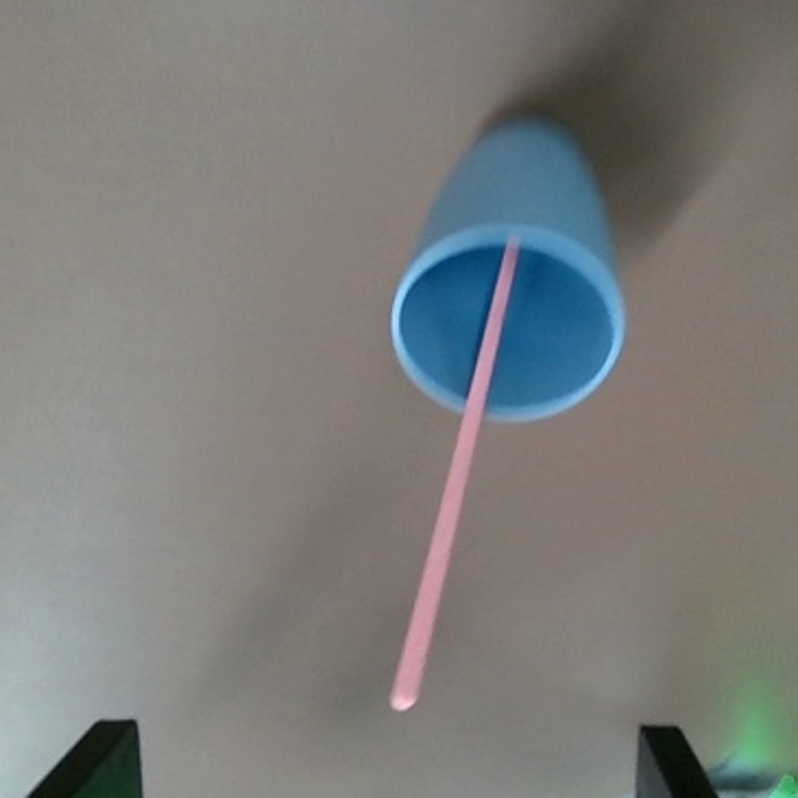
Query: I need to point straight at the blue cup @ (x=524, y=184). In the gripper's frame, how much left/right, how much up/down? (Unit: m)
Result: Right by 0.035 meters and up by 0.129 meters.
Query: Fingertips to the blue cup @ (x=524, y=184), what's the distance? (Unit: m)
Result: Roughly 0.187 meters.
